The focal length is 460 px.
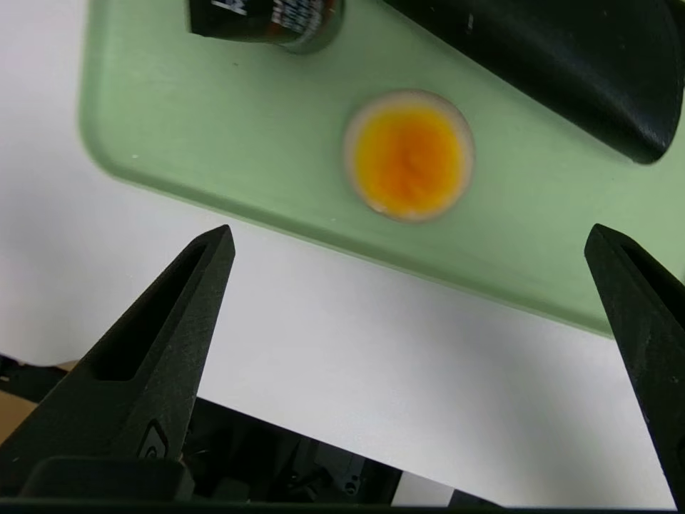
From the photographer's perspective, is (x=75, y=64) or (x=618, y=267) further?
(x=75, y=64)

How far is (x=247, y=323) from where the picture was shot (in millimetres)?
315

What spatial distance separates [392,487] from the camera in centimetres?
40.4

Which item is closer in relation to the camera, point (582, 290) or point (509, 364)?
point (582, 290)

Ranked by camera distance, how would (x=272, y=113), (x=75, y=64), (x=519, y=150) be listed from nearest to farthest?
(x=519, y=150) → (x=272, y=113) → (x=75, y=64)

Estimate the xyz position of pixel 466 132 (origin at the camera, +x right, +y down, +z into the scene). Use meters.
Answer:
(0.065, -0.065, 0.240)

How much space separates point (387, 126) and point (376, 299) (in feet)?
0.354

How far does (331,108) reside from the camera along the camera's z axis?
0.882 feet

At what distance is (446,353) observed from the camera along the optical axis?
0.290 m

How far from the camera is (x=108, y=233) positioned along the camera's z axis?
32.2 centimetres

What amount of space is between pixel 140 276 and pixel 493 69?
0.258 metres

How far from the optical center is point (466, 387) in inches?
11.51

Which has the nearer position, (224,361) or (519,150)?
(519,150)

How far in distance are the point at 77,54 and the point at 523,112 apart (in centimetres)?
27.2

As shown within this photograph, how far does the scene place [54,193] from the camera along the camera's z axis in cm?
32.4

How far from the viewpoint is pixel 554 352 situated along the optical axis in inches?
10.82

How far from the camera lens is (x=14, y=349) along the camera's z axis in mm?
364

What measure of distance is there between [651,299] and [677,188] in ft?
0.655

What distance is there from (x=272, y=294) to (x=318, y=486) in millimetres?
228

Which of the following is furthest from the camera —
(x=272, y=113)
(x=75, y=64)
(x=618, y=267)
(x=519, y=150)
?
(x=75, y=64)

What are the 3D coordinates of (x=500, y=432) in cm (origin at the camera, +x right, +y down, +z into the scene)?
(10.3, 11.4, 29.5)

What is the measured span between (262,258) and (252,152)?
0.066 meters

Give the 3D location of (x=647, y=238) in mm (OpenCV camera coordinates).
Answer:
(171, -10, 248)
